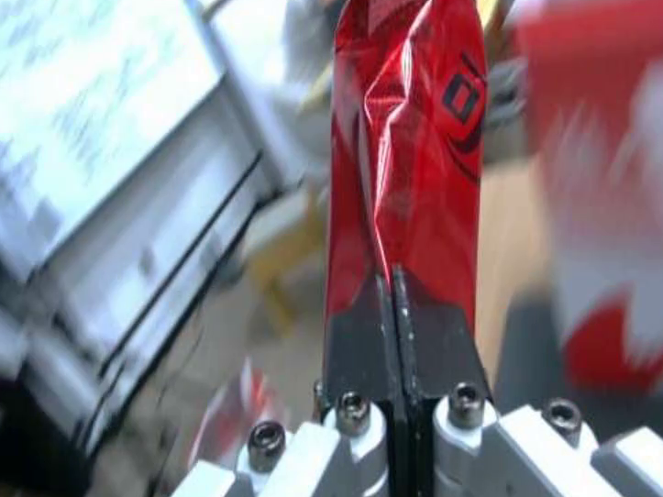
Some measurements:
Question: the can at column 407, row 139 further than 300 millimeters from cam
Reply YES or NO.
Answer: NO

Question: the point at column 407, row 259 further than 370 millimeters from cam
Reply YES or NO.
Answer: NO

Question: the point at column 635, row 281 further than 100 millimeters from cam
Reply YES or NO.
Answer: YES

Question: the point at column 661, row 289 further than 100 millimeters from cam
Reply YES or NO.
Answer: YES

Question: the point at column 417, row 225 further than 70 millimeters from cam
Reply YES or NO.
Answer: YES

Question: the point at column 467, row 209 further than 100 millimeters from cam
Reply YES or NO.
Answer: YES

